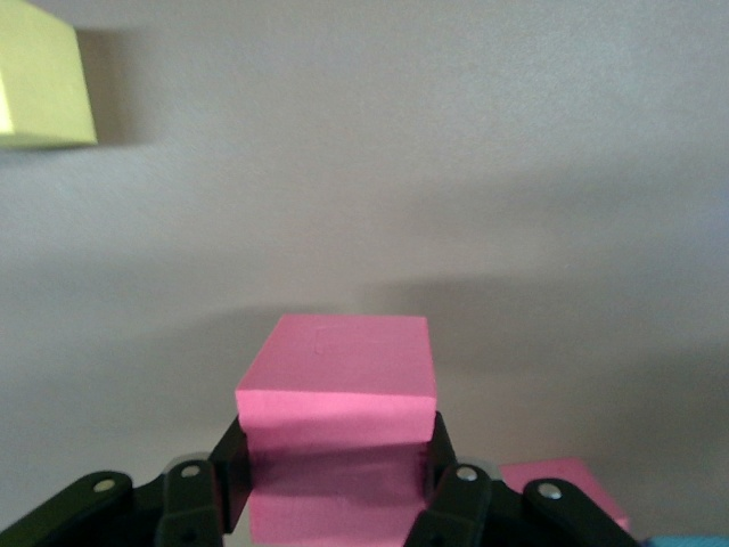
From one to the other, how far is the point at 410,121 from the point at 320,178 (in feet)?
0.20

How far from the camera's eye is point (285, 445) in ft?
0.44

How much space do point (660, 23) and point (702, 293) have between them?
0.554ft

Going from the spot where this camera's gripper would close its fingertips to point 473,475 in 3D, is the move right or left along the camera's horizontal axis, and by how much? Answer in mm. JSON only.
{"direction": "right", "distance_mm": 37}

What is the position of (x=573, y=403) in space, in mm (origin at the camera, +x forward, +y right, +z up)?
(304, 142, -87)

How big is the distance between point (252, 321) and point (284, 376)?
15.0cm

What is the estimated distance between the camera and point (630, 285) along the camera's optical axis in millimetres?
285

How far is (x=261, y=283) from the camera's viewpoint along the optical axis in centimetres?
27.4

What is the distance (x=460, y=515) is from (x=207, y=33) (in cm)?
25.9

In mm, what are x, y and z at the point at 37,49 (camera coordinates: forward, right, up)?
(207, -156, 108)

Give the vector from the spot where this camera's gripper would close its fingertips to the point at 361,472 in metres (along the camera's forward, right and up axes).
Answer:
(-0.027, 0.008, 0.002)

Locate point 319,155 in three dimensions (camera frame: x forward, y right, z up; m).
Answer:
(0.257, -0.028, 0.072)

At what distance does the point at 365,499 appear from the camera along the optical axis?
0.460 ft

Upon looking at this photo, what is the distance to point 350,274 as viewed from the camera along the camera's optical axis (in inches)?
10.83

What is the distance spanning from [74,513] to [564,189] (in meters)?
0.27

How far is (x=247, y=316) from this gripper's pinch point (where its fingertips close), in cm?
13.7

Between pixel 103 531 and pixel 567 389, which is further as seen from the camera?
pixel 567 389

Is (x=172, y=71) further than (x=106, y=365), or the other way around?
(x=106, y=365)

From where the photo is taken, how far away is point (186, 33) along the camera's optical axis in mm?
239

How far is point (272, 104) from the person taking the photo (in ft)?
0.82

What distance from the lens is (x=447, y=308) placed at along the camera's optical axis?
0.28 meters

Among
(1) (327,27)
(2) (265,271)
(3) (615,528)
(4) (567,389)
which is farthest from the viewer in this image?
(4) (567,389)

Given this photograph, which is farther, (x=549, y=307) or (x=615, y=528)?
(x=549, y=307)

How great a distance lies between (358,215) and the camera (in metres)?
0.27

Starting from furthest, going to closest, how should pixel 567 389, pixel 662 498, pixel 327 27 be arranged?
1. pixel 662 498
2. pixel 567 389
3. pixel 327 27

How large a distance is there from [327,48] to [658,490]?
0.38 m

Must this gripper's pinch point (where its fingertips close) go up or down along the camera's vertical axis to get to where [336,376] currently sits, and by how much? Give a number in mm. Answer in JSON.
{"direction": "up", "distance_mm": 32}
